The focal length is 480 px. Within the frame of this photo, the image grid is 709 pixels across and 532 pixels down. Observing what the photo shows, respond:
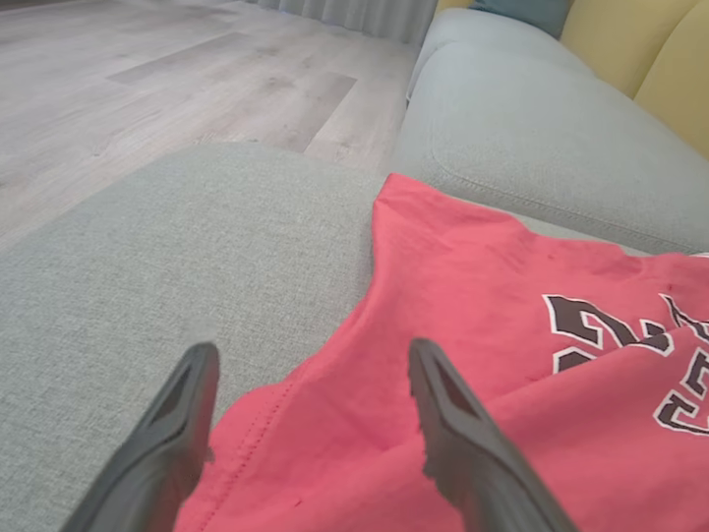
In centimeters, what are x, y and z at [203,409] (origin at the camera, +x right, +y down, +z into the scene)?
(-2.8, 2.7, 8.6)

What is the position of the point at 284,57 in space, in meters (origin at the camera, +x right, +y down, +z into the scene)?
(-0.333, -0.982, 2.343)

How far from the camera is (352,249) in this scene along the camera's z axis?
0.32m

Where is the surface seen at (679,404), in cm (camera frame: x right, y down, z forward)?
(15.9, 6.8, 23.9)

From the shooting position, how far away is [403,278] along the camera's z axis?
0.889 ft

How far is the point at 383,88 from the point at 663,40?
3.691 feet

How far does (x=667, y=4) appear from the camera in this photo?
58.82 inches

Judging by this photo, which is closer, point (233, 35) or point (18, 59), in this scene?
point (18, 59)

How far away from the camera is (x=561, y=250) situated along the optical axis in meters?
0.35

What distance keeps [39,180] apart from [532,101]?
97.7 cm

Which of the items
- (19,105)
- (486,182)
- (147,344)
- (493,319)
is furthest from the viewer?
(19,105)

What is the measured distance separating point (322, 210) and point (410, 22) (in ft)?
11.45

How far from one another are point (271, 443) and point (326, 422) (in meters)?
0.02

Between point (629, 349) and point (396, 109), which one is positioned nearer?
point (629, 349)

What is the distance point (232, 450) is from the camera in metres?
0.17

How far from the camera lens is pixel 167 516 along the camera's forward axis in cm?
6.9

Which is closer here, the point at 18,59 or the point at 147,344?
the point at 147,344

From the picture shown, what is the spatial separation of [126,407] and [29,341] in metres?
0.06

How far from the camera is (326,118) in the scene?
5.730 ft

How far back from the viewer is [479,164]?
2.047 feet

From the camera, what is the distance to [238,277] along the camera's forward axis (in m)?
0.27

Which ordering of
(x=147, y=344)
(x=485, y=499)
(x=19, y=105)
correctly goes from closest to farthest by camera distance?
(x=485, y=499) < (x=147, y=344) < (x=19, y=105)

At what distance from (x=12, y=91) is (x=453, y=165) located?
134.0 centimetres
